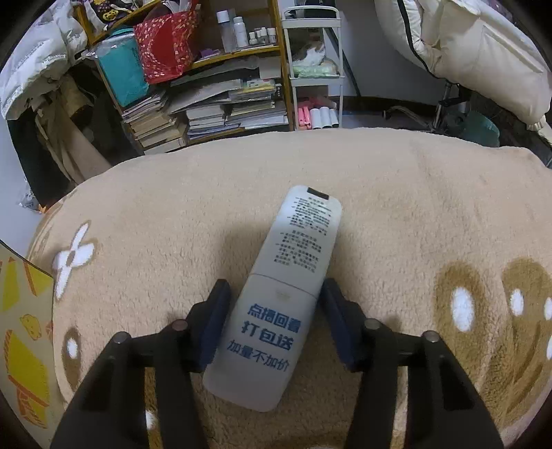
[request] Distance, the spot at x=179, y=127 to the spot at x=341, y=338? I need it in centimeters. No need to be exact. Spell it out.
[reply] Ninety-two centimetres
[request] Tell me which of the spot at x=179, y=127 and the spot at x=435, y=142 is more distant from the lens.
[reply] The spot at x=179, y=127
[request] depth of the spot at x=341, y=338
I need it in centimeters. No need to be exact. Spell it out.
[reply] Eight centimetres
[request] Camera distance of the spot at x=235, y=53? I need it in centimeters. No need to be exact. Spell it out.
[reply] Fifty-four centimetres
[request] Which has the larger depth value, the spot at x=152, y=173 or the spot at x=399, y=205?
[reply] The spot at x=152, y=173
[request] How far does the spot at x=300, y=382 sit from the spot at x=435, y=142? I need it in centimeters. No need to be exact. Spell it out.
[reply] Twenty-seven centimetres
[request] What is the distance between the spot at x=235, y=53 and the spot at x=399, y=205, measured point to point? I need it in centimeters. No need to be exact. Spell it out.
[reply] Seventy-four centimetres
